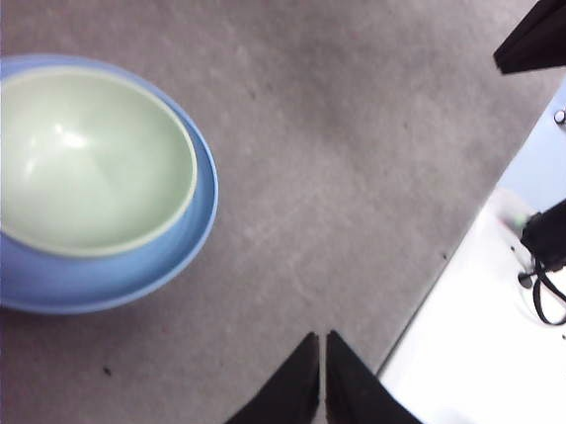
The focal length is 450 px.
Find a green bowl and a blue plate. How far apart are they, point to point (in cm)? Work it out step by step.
Green bowl: at (100, 167), depth: about 30.8 cm
Blue plate: at (46, 284), depth: about 26.2 cm
Gap in the image plane: about 7.5 cm
Depth gap = 30.8 - 26.2 = 4.6 cm
Distance = sqrt(gap in the image plane^2 + depth gap^2) = sqrt(7.5^2 + 4.6^2) = 8.8 cm
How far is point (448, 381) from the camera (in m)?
0.400
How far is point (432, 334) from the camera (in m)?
0.414
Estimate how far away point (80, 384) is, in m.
0.286
